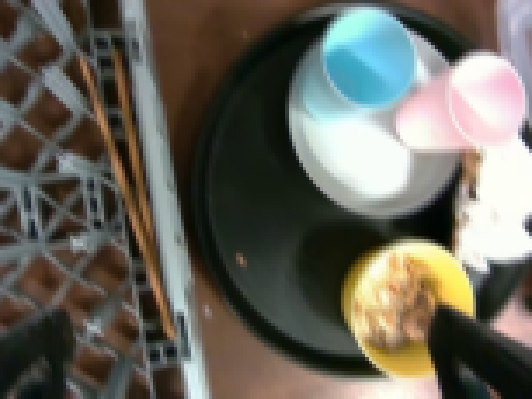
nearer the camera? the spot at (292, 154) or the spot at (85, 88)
The spot at (85, 88).
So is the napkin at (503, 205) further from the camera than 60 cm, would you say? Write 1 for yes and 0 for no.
0
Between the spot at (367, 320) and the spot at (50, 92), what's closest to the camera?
The spot at (50, 92).
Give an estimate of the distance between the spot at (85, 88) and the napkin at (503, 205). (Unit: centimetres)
38.8 cm.
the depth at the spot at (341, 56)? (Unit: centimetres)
32.1 cm.
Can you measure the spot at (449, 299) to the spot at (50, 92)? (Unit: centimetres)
40.8 cm.
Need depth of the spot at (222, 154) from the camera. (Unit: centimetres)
33.2 cm.
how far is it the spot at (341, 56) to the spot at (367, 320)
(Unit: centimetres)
24.3 cm.
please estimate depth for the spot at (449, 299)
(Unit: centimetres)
34.9 cm.
